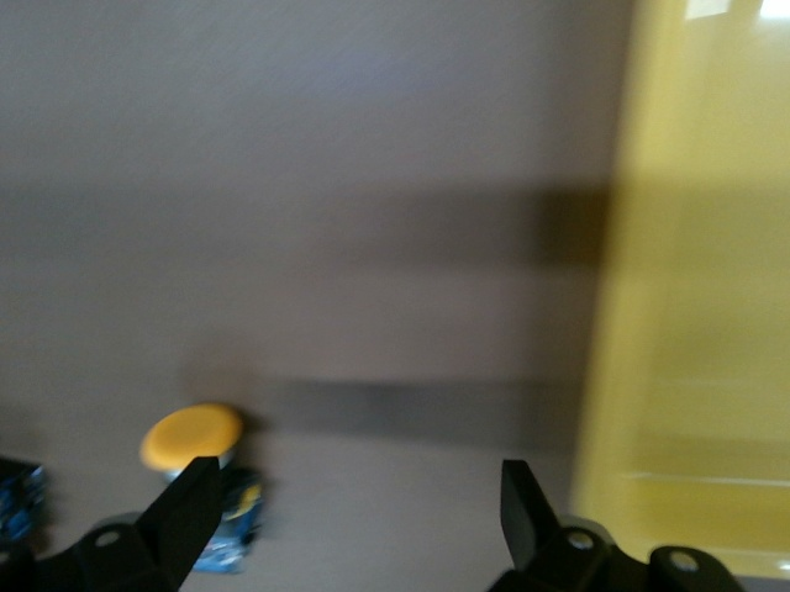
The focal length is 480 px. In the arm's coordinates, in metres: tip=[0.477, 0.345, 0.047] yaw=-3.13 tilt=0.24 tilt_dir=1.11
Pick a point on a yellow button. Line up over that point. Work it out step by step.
Yellow button: pixel (201, 431)
Where the gripper would land: (385, 394)
Error right in the picture ≈ -0.080 m
Error up in the picture ≈ -0.013 m
Picture right, in the arm's axes = (cos(yaw), sin(yaw)) = (cos(-3.13), sin(-3.13)) = (-1.000, -0.012)
Picture up, in the arm's axes = (-sin(yaw), cos(yaw)) = (0.012, -1.000)
Move = error right × picture right + error up × picture up = -0.080 × (-1.000, -0.012) + (-0.013) × (0.012, -1.000) = (0.080, 0.014) m
Goal = tip + move = (0.477, 0.345) + (0.080, 0.014) = (0.557, 0.359) m
Length of the move = √(0.080² + 0.014²) = 0.081 m
Lined up to begin with (within 0.02 m)? 0.081 ≥ 0.02, so no
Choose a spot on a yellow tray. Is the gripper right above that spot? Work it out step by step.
Yellow tray: pixel (684, 449)
Where the gripper would land: (385, 394)
Error right in the picture ≈ 0.132 m
Error up in the picture ≈ -0.022 m
Picture right, in the arm's axes = (cos(yaw), sin(yaw)) = (cos(-3.13), sin(-3.13)) = (-1.000, -0.012)
Picture up, in the arm's axes = (-sin(yaw), cos(yaw)) = (0.012, -1.000)
Move = error right × picture right + error up × picture up = 0.132 × (-1.000, -0.012) + (-0.022) × (0.012, -1.000) = (-0.132, 0.020) m
Goal = tip + move = (0.477, 0.345) + (-0.132, 0.020) = (0.345, 0.365) m
Length of the move = √((-0.132)² + 0.020²) = 0.134 m
Lined up (within 0.02 m)? 0.134 ≥ 0.02, so no
